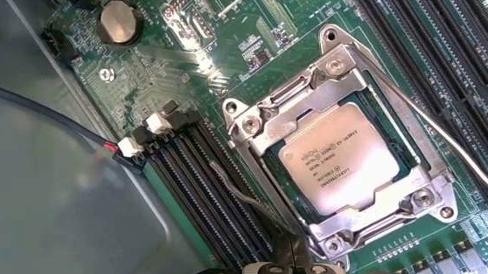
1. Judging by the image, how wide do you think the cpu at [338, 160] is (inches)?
1.7 in.
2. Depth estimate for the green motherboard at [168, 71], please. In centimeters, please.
17.0 cm.
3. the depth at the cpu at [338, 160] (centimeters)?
15.1 cm.
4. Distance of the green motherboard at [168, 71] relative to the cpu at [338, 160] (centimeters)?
9.3 cm.
